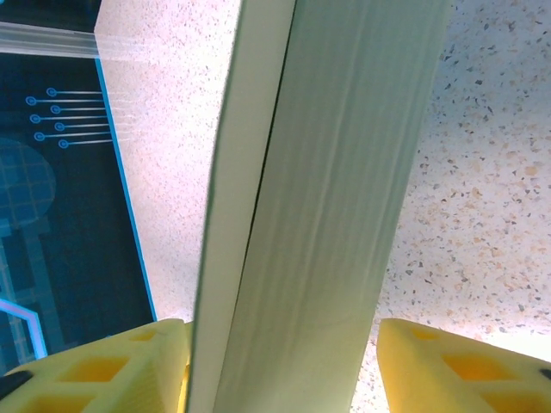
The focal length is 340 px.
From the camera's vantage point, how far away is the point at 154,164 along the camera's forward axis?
0.533 meters

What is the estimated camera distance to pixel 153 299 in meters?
0.703

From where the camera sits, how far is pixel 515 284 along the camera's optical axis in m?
0.155

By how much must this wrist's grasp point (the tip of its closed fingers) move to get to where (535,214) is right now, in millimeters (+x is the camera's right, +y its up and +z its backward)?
(110, 33, -50)

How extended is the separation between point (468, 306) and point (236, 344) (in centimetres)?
14.8

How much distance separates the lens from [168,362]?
8.1 cm

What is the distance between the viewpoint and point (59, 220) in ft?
2.293

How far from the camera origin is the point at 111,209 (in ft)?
2.480

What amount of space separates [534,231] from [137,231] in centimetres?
71.6

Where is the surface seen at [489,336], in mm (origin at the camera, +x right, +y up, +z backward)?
(107, -64, -168)

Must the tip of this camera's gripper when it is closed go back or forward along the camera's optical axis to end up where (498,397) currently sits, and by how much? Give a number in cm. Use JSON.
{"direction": "back", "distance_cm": 3.4}

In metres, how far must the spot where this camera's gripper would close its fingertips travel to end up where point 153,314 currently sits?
0.755

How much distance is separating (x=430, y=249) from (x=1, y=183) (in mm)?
781

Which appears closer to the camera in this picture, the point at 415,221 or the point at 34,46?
the point at 415,221

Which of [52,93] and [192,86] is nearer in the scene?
[192,86]

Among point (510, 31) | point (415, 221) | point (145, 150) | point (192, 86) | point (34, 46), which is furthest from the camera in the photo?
point (34, 46)

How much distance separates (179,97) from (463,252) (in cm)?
35.8

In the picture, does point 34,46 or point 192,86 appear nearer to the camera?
point 192,86

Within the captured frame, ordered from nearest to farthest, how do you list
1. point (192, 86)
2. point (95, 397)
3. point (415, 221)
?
point (95, 397)
point (415, 221)
point (192, 86)

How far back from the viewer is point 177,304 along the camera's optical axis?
1.884 feet

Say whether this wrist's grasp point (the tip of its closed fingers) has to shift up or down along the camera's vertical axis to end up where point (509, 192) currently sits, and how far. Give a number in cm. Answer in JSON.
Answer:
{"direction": "up", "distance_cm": 4.3}

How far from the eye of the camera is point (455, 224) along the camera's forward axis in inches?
6.76

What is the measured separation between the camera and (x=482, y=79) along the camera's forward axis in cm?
15.0

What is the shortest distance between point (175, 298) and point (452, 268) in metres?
0.497

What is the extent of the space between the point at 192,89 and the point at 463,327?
34.3 cm

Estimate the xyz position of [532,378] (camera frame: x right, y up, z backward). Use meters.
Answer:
(0.046, -0.031, -0.061)

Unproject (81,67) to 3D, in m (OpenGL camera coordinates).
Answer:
(-0.435, 0.318, -0.743)
